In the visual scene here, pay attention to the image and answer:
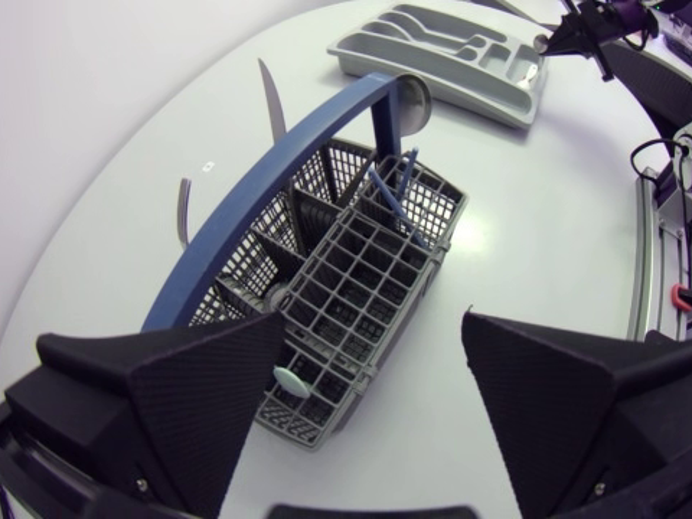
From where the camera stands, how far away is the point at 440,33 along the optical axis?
561 mm

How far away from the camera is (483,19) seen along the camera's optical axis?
61.1 centimetres

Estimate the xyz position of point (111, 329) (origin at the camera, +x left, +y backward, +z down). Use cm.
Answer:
(31.6, -35.1, 9.9)

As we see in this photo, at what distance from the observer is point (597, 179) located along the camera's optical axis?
0.37 m

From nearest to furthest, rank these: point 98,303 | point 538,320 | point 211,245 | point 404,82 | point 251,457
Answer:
point 211,245 < point 404,82 < point 251,457 < point 538,320 < point 98,303

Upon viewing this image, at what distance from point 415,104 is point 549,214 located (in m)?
0.26

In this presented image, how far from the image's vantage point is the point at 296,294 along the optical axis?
205mm

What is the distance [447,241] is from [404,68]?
0.34m

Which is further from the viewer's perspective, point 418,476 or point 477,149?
point 477,149

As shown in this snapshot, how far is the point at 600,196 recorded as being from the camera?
0.36 metres

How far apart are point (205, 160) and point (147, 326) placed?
1.337 feet

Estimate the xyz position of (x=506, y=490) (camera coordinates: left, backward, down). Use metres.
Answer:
(-0.149, -0.231, 0.231)

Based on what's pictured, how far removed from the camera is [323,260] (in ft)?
0.70

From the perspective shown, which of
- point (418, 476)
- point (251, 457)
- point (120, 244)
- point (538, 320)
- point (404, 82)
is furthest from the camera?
point (120, 244)

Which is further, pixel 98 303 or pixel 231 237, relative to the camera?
pixel 98 303

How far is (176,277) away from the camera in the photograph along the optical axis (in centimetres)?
12.5

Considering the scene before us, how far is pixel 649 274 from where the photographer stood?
0.26m

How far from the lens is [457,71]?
45.8 centimetres

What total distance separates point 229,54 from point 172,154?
33.7 cm

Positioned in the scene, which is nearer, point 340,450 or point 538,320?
point 340,450

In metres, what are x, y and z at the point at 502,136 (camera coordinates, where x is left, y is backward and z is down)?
(-0.230, -0.418, -0.180)

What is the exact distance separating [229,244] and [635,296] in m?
0.43

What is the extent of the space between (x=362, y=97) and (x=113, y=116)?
0.60 meters
